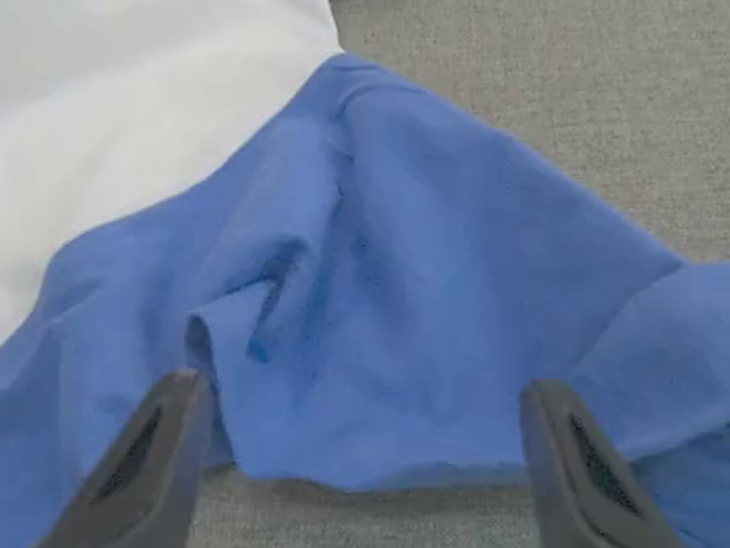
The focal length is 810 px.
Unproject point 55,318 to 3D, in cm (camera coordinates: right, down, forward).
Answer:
(-7.1, 1.0, 18.4)

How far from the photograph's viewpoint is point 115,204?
0.753 ft

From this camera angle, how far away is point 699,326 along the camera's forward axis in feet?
0.467

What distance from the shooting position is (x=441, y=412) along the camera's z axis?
0.175m

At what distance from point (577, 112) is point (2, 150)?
17.4 centimetres

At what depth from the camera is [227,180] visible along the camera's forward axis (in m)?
0.221

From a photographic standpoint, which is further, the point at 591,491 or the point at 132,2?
the point at 132,2

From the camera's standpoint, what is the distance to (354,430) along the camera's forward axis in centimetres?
17.4

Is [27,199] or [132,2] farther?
[132,2]

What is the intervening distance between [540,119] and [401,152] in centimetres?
4.9

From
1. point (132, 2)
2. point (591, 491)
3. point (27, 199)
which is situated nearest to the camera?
point (591, 491)

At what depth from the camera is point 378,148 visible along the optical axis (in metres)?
0.214

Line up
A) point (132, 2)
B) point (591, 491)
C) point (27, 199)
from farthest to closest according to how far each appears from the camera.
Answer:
point (132, 2) > point (27, 199) > point (591, 491)

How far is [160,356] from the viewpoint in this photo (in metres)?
0.180

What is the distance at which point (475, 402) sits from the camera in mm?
177

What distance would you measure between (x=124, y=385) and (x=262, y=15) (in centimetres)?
15.0

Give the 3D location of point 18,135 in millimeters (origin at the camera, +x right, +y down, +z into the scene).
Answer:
(-109, -44, 255)

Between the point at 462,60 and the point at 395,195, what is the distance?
0.076 metres

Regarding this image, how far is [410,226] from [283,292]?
36 millimetres

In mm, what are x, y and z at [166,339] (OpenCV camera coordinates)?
(-45, 15, 182)

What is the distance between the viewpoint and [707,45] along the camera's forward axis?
0.251 metres

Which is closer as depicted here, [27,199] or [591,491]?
[591,491]

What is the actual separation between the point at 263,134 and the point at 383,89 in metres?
0.037
